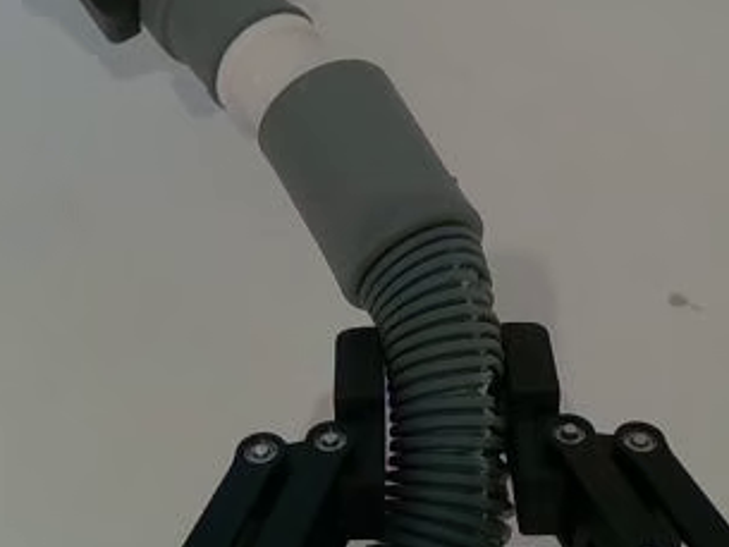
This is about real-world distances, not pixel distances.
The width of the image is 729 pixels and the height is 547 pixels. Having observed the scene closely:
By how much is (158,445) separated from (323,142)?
98 mm

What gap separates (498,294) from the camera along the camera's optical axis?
0.832 ft

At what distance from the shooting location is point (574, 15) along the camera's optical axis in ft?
1.019

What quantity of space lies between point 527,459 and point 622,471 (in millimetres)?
15

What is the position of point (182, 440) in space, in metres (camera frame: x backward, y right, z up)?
(-0.231, -0.044, -0.040)

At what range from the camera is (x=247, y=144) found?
27.8cm

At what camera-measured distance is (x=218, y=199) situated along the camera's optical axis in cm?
26.8

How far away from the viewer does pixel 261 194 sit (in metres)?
0.269

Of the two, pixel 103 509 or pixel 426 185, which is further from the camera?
pixel 103 509

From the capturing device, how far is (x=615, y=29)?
0.308 meters

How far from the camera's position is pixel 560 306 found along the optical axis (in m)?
0.252

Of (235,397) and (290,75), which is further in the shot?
(235,397)

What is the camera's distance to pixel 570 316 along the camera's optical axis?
25.1 centimetres

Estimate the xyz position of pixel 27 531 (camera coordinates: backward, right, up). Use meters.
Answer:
(-0.219, -0.077, -0.059)

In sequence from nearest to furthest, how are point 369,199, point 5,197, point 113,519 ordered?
point 369,199 < point 113,519 < point 5,197

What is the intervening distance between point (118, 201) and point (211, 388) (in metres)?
0.064

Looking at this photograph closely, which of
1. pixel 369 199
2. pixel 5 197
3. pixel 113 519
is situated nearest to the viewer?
pixel 369 199

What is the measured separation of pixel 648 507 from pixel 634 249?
0.434 feet

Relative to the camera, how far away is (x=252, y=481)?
0.145 metres

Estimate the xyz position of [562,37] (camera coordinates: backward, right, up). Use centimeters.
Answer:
(-30.5, 6.5, 7.8)

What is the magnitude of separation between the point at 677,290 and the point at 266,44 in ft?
0.459

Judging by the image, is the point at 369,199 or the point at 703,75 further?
the point at 703,75

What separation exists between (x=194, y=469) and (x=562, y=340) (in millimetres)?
99
